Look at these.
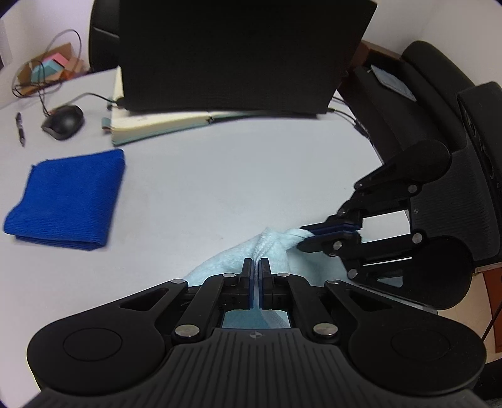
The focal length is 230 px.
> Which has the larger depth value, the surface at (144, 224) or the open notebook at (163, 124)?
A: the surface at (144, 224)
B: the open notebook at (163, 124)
B
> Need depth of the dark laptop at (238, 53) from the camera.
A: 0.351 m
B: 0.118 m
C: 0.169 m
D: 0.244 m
D
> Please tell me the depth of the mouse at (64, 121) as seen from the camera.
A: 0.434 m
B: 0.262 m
B
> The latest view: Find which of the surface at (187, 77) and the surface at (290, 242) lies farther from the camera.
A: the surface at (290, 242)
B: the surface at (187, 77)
B
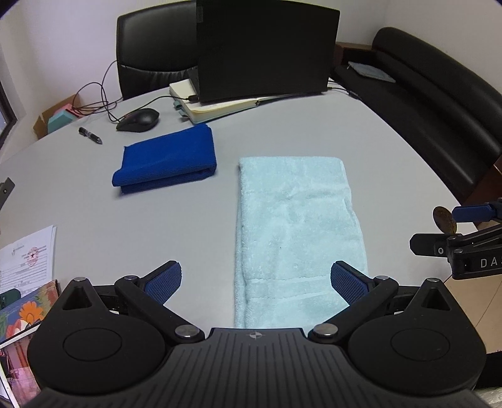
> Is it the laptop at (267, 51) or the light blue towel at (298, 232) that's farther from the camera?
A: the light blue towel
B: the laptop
B
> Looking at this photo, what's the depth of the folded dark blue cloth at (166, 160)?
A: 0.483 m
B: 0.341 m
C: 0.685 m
B
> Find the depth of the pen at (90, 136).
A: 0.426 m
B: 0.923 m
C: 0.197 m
A
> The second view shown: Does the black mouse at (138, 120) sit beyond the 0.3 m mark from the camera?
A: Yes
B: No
A
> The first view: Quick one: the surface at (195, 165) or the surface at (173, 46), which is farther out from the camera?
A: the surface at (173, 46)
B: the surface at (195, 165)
B
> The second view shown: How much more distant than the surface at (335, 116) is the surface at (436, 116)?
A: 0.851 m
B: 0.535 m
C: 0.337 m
A
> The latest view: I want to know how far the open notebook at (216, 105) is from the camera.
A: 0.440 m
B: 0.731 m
A
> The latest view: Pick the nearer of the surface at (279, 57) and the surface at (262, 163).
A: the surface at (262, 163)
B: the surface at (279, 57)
A
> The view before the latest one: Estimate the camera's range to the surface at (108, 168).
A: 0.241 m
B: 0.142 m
A
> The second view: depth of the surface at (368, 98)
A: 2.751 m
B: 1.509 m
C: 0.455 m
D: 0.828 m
B
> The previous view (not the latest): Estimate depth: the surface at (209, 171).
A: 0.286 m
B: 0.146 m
A
